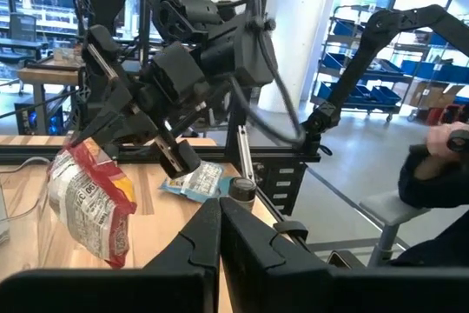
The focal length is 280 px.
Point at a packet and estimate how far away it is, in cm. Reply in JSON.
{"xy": [90, 204], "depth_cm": 25.1}
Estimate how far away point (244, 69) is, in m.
0.291
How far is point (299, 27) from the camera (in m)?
3.598
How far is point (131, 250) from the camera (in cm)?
43.6
